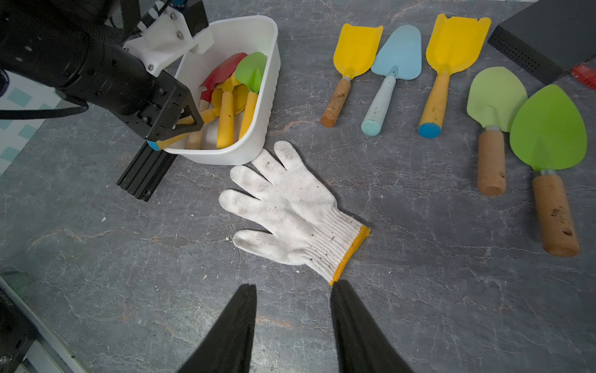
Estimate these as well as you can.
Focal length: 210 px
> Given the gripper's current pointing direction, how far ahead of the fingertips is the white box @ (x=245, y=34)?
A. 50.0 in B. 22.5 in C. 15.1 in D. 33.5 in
C. 15.1 in
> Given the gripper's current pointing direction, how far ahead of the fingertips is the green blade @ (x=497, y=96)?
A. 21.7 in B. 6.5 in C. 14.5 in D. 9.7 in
D. 9.7 in
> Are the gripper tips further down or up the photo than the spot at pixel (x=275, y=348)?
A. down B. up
B. up
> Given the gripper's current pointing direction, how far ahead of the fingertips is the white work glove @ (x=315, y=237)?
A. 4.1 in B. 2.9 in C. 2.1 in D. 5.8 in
D. 5.8 in
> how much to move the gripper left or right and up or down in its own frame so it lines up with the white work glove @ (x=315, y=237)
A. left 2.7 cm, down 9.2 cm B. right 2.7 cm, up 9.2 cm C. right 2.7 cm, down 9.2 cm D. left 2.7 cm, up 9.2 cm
C. right 2.7 cm, down 9.2 cm
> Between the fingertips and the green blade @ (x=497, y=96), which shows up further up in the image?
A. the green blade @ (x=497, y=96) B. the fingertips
A. the green blade @ (x=497, y=96)
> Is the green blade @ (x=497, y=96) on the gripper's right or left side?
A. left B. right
B. right
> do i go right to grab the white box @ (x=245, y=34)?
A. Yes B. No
B. No
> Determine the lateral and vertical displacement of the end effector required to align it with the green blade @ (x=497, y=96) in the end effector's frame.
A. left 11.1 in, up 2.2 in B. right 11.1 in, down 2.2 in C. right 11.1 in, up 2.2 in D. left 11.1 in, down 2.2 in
C. right 11.1 in, up 2.2 in
